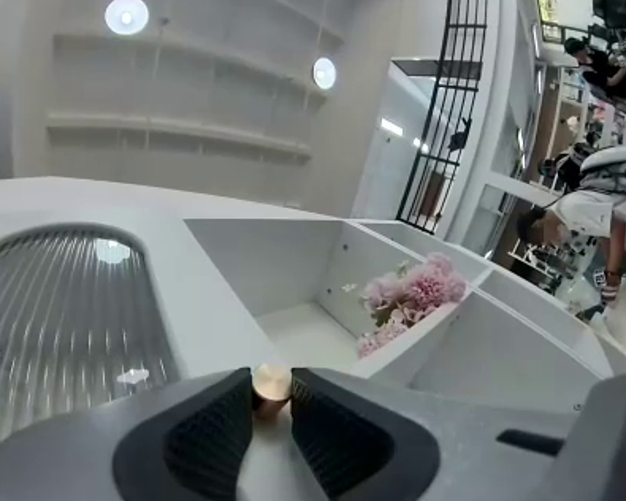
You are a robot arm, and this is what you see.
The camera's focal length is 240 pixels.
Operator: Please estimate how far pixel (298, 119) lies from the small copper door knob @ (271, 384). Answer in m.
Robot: Roughly 5.45 m.
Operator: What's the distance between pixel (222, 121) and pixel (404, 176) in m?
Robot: Around 4.31 m, point to point.
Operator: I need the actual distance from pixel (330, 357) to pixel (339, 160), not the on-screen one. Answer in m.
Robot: My estimate is 5.31 m.
